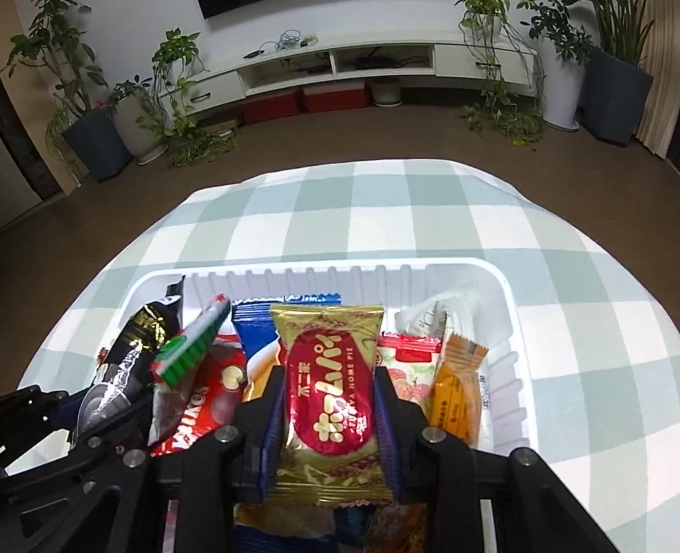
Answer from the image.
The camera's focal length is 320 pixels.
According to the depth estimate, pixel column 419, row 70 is 127.6 centimeters from the camera.
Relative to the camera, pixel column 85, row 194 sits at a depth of 175.7 centimeters.
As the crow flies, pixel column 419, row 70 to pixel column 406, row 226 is 146.0 centimeters.
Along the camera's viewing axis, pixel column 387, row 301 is 20.3 centimeters out.
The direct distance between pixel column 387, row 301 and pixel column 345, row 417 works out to 11.4 centimeters.
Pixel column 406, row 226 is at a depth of 25.0 centimeters.
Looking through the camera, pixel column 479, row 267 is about 17.9 centimeters away.
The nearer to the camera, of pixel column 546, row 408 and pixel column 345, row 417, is pixel column 345, row 417.
